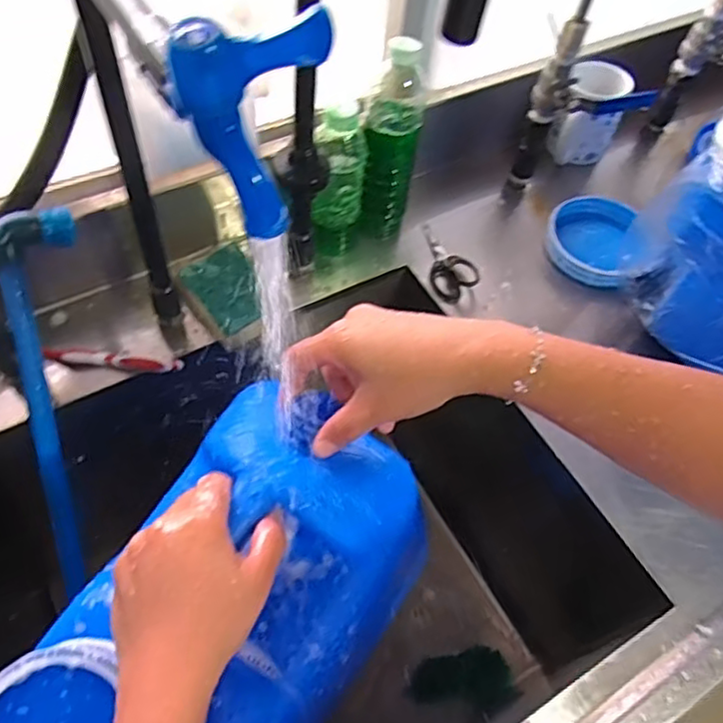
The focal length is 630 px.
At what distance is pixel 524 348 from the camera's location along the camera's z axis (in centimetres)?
35.0

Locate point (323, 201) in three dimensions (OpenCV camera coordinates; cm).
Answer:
(-3.9, -16.2, 64.1)

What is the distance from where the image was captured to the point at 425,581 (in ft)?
2.900

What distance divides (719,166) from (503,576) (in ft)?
1.907

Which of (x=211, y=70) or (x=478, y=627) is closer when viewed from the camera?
(x=211, y=70)

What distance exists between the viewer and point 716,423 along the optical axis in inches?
12.78

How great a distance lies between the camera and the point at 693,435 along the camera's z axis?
328mm

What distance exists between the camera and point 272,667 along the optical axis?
1.343 feet

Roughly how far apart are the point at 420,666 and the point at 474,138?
2.371 ft

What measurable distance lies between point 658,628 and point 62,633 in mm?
453

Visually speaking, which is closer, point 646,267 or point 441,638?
point 646,267

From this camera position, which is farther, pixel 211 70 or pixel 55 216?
pixel 55 216

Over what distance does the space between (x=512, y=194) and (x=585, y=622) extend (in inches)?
22.22

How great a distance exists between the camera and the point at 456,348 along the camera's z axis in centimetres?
35.5

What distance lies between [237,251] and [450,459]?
1.450 ft

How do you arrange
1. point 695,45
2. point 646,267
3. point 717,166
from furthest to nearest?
point 695,45 → point 646,267 → point 717,166

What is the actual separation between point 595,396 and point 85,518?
0.462 meters

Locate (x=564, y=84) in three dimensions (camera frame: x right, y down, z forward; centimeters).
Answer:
(21.7, -29.6, 67.6)

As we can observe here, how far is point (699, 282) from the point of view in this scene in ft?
1.914

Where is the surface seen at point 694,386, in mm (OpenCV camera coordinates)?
(175, 13, 332)

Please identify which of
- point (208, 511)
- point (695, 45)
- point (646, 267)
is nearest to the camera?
point (208, 511)

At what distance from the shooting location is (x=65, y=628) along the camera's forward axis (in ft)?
1.322

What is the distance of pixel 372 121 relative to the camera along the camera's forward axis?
640 mm
